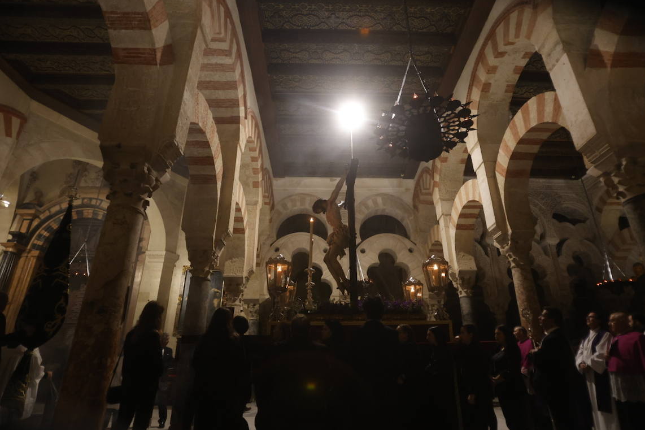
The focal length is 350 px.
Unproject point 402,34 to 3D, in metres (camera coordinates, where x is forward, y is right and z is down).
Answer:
(5.80, 1.32, -2.96)

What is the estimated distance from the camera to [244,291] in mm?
7511

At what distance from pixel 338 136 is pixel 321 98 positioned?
4.67ft

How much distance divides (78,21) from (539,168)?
10.5m

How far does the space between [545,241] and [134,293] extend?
410 inches

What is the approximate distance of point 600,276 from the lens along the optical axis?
850 cm

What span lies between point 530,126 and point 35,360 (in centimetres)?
699

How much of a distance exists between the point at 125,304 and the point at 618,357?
420cm

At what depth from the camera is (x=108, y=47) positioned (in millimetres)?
6040

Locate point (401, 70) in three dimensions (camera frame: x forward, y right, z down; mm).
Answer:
(6526, 1467, -2663)

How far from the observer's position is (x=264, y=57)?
6117 millimetres

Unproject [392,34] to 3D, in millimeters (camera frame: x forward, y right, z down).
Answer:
(5798, 1160, -2958)

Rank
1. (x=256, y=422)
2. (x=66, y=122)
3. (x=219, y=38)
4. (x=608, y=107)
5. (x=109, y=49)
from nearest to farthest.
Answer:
(x=256, y=422) < (x=608, y=107) < (x=219, y=38) < (x=109, y=49) < (x=66, y=122)

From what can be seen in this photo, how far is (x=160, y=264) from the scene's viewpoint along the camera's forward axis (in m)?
8.62

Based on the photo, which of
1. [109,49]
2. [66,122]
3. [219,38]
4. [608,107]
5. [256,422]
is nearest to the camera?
[256,422]

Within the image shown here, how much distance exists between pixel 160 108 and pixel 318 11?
3329mm

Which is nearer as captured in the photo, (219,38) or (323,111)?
(219,38)

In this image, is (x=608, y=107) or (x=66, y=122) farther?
(x=66, y=122)

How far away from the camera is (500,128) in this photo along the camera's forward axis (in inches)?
226

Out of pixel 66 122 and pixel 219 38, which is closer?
pixel 219 38

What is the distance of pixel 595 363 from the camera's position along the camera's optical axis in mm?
3086

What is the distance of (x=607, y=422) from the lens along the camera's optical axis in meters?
3.05

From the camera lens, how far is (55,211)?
31.4ft
